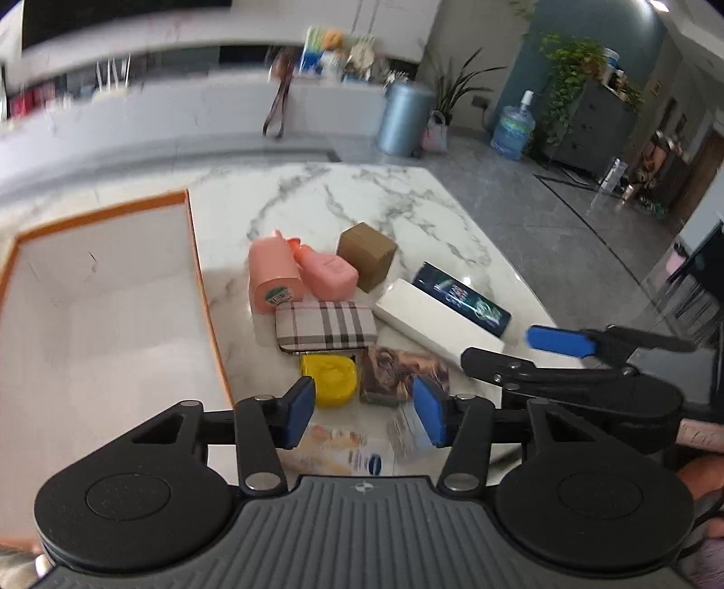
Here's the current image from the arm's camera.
**Question:** Please tell me the depth of the spot at 623,144 as seen from the camera.
A. 248.0 cm B. 419.8 cm
**Answer:** A.

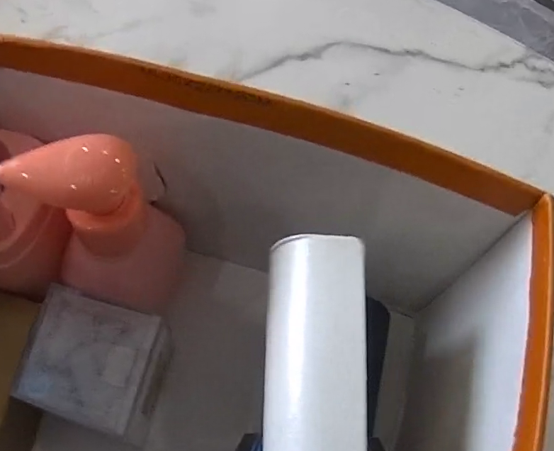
**Question:** Please tell me the depth of the spot at 50,230 as seen from the camera.
A. 3.6 cm B. 6.1 cm C. 17.6 cm D. 10.4 cm
**Answer:** C.

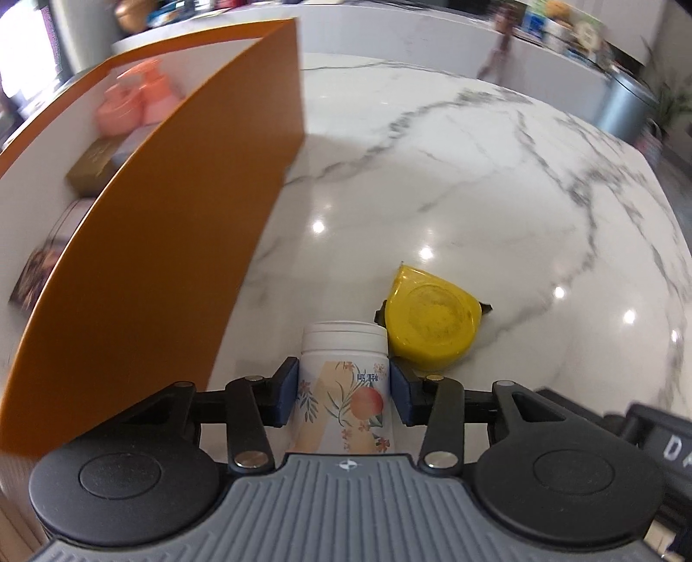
**Question:** Please tell me the depth of the spot at 141,255 as seen from the camera.
A. 9.7 cm B. 21.0 cm C. 97.0 cm D. 45.1 cm
**Answer:** A.

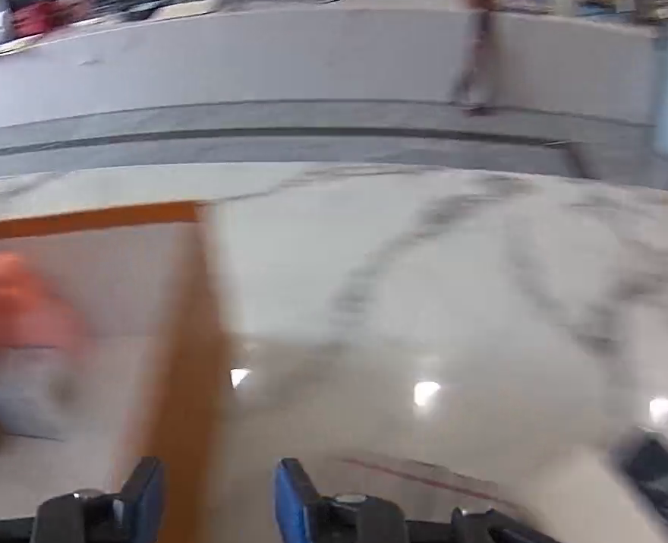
**Question:** Please tell me the depth of the spot at 656,17 as seen from the camera.
A. 148.9 cm B. 80.8 cm C. 43.9 cm D. 274.4 cm
**Answer:** A.

